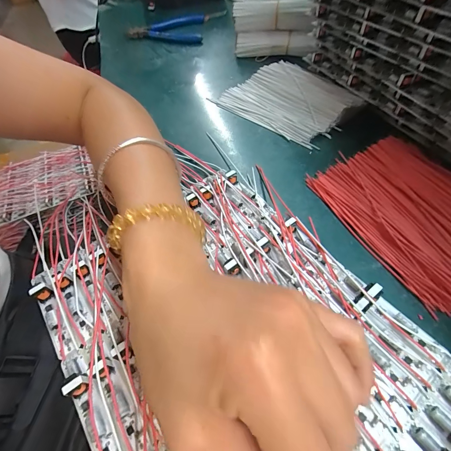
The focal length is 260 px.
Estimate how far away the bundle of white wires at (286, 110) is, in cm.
32.4
